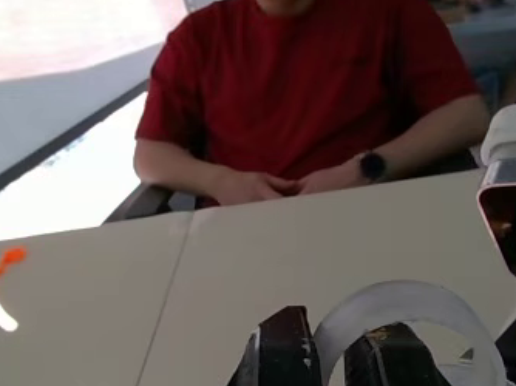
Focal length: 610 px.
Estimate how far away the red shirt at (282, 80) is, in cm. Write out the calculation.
Real size ≈ 56.7 cm
Opposite edges: (138, 131), (444, 25)
Size in pixels = √((444 − 138)² + (131 − 25)²) = 324 px
Distance = focal length × real size ÷ size in pixels = 610 × 56.7 ÷ 324 = 106.8 cm
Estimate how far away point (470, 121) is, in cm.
96.3
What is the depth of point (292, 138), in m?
1.040
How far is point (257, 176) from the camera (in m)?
0.994
